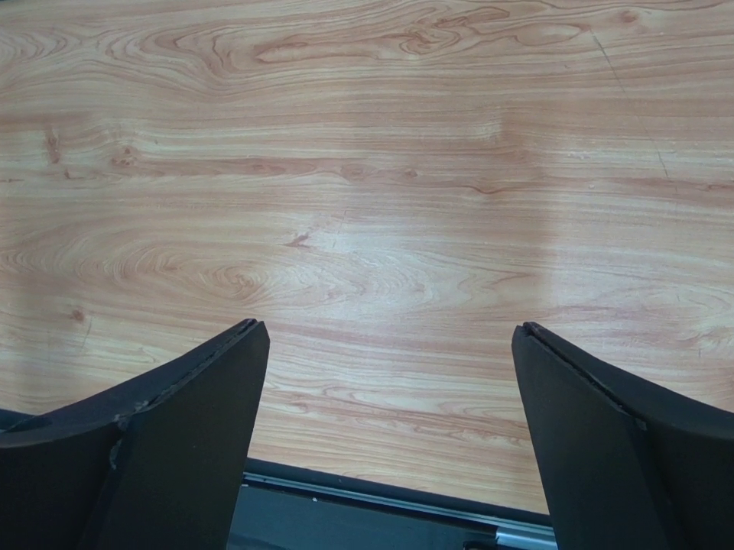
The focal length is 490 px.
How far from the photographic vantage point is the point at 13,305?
539mm

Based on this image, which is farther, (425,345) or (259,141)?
(259,141)

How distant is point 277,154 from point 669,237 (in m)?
0.308

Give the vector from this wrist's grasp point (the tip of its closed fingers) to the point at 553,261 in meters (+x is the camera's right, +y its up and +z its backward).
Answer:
(0.131, 0.027, -0.207)

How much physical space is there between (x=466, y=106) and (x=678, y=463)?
1.116 feet

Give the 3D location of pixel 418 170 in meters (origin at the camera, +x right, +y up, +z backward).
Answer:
(0.040, 0.081, -0.382)

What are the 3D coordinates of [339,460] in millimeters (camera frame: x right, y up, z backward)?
(-24, -162, -431)

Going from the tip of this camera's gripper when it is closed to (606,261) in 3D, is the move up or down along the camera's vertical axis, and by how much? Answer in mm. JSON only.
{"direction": "up", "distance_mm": 26}

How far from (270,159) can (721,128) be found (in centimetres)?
33.5

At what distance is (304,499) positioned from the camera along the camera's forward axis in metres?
0.444

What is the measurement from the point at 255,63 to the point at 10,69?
280 millimetres

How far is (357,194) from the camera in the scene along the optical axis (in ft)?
1.313

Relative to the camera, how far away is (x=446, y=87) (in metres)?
0.369

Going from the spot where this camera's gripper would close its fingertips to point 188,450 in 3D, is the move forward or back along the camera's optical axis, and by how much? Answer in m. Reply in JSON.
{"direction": "back", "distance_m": 0.051}

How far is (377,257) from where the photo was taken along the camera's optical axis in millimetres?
400

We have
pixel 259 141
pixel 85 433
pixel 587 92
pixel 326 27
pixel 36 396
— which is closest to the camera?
pixel 85 433

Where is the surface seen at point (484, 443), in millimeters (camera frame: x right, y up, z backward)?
(93, -134, -387)

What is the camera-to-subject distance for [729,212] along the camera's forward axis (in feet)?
1.038

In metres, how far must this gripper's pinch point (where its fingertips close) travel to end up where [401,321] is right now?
0.252

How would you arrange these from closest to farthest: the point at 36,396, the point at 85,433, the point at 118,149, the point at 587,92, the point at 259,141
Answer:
the point at 85,433 < the point at 587,92 < the point at 259,141 < the point at 118,149 < the point at 36,396

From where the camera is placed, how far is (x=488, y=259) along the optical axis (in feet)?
1.219

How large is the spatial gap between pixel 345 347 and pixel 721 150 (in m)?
0.309

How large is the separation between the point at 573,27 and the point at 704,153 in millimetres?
125

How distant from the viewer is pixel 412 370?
1.313 feet

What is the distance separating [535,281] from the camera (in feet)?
1.187

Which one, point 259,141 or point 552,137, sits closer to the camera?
point 552,137

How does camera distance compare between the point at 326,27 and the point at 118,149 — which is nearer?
the point at 326,27
